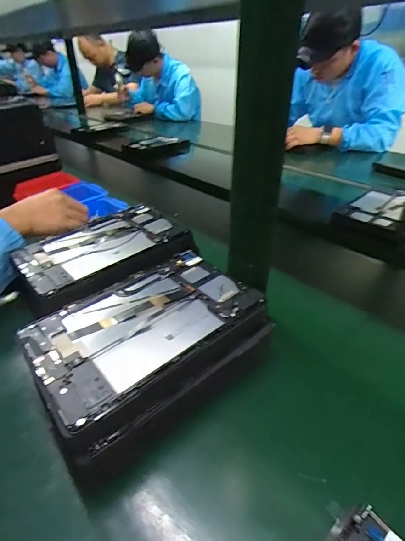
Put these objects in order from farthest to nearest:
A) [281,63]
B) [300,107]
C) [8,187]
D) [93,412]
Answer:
[300,107], [8,187], [281,63], [93,412]

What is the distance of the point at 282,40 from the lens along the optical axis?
11.03 inches

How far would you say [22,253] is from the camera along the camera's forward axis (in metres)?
0.47

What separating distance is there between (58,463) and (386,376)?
52.7cm

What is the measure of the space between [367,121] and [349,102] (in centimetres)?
11.5

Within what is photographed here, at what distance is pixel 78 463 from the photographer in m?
0.26

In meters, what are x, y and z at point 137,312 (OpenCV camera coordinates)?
(-0.075, 0.048, 0.368)

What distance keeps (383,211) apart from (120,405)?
73.2cm

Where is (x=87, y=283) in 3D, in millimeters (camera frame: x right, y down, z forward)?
(-152, 17, 421)

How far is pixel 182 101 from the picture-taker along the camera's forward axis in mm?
1881

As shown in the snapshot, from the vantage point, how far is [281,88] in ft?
1.00

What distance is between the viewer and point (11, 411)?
0.36m

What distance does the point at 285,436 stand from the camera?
560 mm

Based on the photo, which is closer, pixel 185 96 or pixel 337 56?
pixel 337 56

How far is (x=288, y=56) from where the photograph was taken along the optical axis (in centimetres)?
29.0

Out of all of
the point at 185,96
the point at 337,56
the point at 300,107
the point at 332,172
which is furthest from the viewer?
the point at 185,96

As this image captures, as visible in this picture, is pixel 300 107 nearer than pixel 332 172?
No

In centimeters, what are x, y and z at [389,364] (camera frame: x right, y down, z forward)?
(32.8, 16.4, 56.2)

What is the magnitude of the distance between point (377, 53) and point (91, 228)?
1264mm

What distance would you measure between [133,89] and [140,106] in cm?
32.7

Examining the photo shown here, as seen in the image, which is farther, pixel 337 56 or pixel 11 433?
pixel 337 56

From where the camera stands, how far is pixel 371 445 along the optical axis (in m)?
0.54

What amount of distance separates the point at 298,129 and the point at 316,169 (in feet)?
0.57
